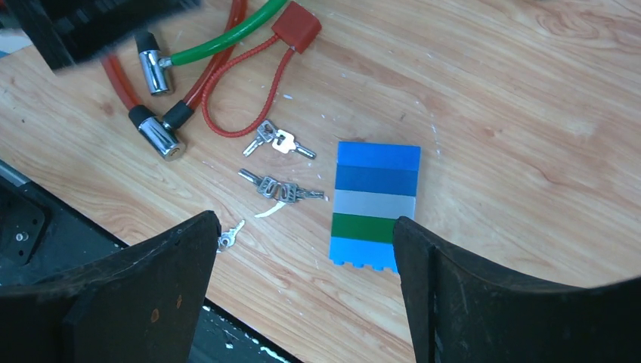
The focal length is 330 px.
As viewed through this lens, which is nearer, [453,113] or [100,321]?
[100,321]

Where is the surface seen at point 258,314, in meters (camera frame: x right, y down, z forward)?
(-0.056, 0.129, 0.309)

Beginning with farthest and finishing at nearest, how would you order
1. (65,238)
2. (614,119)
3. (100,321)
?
1. (65,238)
2. (614,119)
3. (100,321)

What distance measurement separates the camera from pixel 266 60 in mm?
303

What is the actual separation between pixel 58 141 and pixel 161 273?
0.357 metres

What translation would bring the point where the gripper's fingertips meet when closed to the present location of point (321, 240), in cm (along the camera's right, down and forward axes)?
(1.0, 3.8, 14.6)

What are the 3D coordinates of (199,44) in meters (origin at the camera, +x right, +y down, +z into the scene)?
(-0.115, -0.133, 0.316)

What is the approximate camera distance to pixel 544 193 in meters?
0.258

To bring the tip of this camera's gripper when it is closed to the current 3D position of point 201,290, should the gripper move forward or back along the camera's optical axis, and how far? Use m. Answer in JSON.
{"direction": "back", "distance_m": 0.022}

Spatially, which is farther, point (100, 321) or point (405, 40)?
point (405, 40)

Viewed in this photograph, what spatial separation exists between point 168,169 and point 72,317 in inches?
11.22

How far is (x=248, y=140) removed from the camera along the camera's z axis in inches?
12.14

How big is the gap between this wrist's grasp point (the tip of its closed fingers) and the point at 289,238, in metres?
0.158

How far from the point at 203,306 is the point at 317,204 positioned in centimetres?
15.6

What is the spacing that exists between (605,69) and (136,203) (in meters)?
0.432

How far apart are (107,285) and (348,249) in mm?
203

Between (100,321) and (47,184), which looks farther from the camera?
(47,184)

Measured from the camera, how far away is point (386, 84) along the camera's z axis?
0.924 ft

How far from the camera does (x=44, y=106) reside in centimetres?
35.5

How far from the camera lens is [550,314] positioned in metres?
0.048

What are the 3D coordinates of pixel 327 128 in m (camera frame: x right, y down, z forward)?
(0.009, -0.046, 0.293)

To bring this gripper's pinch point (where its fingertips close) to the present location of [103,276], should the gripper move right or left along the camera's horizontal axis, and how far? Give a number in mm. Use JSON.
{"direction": "left", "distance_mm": 45}

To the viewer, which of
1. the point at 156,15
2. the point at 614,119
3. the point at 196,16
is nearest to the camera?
the point at 156,15

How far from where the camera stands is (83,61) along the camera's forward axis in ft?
0.508

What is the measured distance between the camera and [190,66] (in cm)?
31.8

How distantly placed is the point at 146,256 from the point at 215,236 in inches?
2.09

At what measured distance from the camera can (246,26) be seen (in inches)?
11.13
